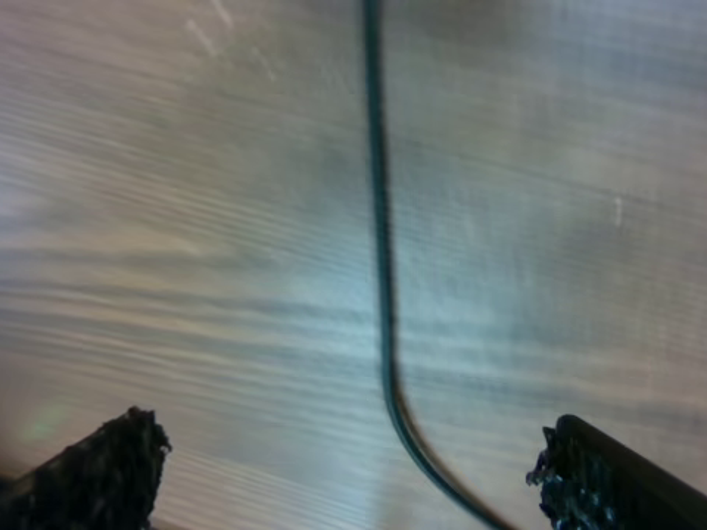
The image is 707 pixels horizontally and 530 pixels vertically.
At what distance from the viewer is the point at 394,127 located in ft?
0.466

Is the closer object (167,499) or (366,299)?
(366,299)

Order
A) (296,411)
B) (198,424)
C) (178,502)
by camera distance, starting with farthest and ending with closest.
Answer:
(178,502) > (198,424) > (296,411)

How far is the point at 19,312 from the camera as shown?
0.726 feet

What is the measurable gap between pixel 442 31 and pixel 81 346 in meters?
0.204

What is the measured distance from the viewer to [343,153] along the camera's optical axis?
14.9 cm

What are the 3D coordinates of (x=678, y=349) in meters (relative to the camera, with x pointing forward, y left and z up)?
(0.153, -0.106, -0.028)

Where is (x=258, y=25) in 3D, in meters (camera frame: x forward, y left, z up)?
(0.138, 0.027, 0.069)

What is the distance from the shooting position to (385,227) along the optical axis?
6.22 inches

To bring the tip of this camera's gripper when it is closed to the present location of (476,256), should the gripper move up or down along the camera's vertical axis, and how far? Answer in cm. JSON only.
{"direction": "up", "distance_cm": 3.7}

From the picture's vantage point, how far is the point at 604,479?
7.3 cm

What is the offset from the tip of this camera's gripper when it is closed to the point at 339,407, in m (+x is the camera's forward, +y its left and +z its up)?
(0.106, 0.007, -0.025)

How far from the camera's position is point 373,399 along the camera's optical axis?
0.195m

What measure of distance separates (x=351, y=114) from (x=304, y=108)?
1.5cm

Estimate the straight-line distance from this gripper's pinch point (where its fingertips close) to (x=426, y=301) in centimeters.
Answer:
7.9

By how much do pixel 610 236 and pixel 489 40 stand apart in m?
0.067

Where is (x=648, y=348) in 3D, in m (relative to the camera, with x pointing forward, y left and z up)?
(0.155, -0.098, -0.028)

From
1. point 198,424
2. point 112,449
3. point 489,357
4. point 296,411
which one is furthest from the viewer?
point 198,424

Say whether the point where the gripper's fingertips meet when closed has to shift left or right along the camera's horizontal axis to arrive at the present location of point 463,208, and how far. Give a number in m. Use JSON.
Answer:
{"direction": "right", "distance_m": 0.033}

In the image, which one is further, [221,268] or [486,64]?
[221,268]

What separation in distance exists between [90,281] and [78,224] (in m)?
0.027

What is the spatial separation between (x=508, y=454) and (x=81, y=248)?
0.192 meters

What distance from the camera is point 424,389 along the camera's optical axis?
0.186m

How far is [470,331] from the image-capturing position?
0.169 metres

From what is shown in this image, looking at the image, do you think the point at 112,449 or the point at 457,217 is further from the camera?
the point at 457,217

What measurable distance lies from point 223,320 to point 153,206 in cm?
5.1

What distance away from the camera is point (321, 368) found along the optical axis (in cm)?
19.3
